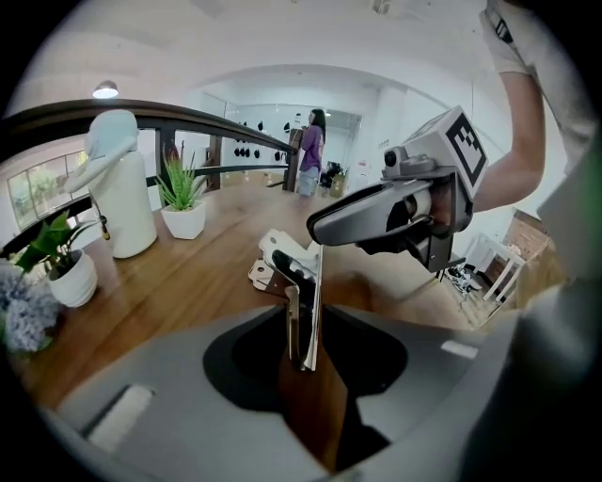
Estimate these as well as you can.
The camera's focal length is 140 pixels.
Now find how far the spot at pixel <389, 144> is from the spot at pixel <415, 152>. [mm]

Estimated: 2140 millimeters.

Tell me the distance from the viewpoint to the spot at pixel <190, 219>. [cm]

Depth: 17 centimeters.

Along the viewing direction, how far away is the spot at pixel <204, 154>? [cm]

The camera is 187 centimeters from the spot at pixel <204, 154>.

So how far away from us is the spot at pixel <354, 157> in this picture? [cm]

It's roughly 286 centimeters from the lens.

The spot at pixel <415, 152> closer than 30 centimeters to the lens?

Yes

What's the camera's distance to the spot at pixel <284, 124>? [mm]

That's 2939 millimeters.

